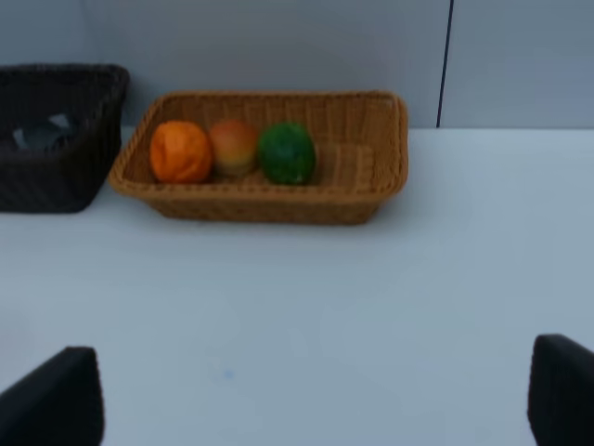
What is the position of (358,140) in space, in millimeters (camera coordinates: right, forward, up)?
(71, 674, 100)

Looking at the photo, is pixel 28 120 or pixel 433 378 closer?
pixel 433 378

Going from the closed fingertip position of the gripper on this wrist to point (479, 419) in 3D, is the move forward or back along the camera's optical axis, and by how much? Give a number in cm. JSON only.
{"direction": "forward", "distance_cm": 29.9}

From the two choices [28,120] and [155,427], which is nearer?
[155,427]

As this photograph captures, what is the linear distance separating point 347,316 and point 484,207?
0.658 ft

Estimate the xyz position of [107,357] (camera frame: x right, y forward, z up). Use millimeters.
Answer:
(-163, 482, -112)

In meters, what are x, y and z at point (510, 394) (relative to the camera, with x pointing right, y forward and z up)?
(0.159, 0.432, -0.128)

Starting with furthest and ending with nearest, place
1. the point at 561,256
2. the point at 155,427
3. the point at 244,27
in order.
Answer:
the point at 244,27 → the point at 561,256 → the point at 155,427

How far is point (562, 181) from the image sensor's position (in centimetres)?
60.8

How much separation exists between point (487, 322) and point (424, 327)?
5.3 centimetres

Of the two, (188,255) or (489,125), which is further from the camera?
(489,125)

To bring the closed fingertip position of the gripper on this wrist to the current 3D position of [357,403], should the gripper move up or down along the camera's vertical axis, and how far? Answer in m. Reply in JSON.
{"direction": "down", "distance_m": 0.107}

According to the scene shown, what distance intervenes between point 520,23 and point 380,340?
371 millimetres

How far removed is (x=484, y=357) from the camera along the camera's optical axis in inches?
17.99

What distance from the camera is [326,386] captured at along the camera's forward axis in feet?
1.468

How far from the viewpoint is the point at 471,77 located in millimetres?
648

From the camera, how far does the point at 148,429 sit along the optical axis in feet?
1.414

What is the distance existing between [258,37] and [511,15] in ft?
0.896

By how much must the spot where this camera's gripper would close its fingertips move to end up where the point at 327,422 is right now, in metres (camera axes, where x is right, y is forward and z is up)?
(0.018, 0.305, -0.118)

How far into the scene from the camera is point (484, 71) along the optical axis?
64.1 centimetres

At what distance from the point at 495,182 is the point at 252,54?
311 mm

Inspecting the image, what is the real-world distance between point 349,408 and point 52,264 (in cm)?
33.2

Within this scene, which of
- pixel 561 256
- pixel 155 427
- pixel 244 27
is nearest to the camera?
pixel 155 427

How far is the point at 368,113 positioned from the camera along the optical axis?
2.166ft

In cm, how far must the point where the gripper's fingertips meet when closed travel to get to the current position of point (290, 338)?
37.0

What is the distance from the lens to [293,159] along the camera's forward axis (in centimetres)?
58.0

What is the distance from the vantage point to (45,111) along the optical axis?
28.35 inches
